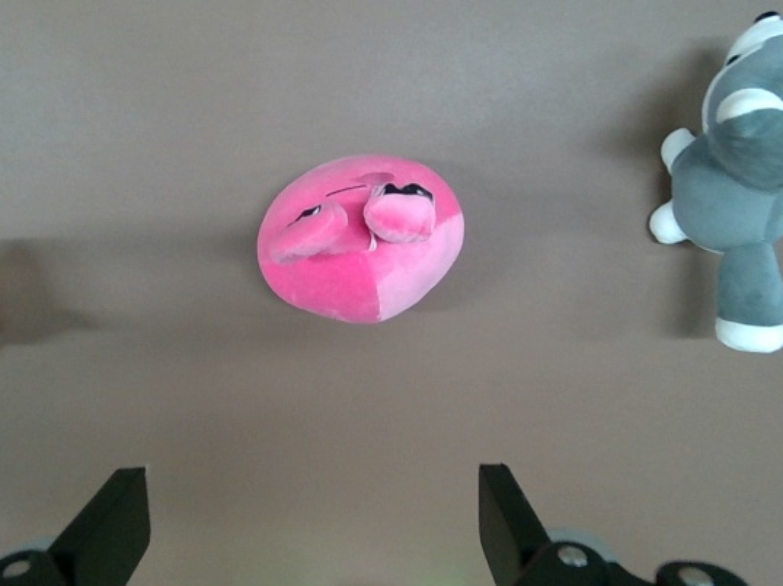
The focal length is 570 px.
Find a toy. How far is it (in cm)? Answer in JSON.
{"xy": [363, 237], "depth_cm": 42.9}
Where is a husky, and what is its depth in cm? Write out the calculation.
Location: (740, 167)
Opposite edges: (716, 286), (763, 14)
Size in pixels = √((763 − 716)² + (286 − 14)²) = 276 px
Real size ≈ 23.0 cm
Distance from the camera = focal length × real size ÷ size in pixels = 570 × 23.0 ÷ 276 = 47.5 cm
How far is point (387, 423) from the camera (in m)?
0.631
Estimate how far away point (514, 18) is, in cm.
53.4
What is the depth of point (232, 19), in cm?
54.9
